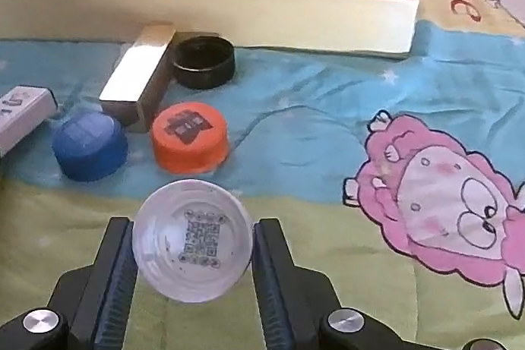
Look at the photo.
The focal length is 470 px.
the blue cap at (90, 143) est. width ... 2.9 centimeters.
closest between the QR code at (200, 246) and the orange cap at (188, 133) ... The QR code.
